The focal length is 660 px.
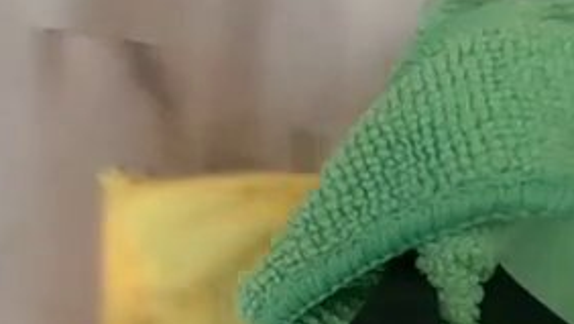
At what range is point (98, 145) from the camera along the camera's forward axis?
183mm

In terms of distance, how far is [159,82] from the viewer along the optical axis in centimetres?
18.3

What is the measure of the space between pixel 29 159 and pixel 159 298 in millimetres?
50

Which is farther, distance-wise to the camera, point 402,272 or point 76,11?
point 76,11

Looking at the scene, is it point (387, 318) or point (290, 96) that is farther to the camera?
point (290, 96)

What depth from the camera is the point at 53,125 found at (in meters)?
0.18

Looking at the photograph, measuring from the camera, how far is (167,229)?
17.8 centimetres

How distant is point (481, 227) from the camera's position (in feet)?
0.31

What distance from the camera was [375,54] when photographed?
18.4cm

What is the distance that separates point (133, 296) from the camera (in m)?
0.18

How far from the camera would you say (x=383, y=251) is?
0.10 metres

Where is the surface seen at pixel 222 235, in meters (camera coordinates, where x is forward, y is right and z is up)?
(0.177, -0.016, -0.019)

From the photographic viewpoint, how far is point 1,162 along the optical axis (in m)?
0.18

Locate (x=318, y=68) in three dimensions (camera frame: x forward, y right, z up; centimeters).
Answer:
(18.4, 0.9, 2.6)

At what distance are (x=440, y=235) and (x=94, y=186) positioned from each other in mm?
116

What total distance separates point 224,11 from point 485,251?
0.379 ft

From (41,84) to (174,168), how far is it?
0.130ft

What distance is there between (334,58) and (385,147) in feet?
0.29

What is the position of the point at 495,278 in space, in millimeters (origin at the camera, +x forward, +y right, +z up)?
(88, 29, -16)

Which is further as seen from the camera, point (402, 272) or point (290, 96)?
point (290, 96)
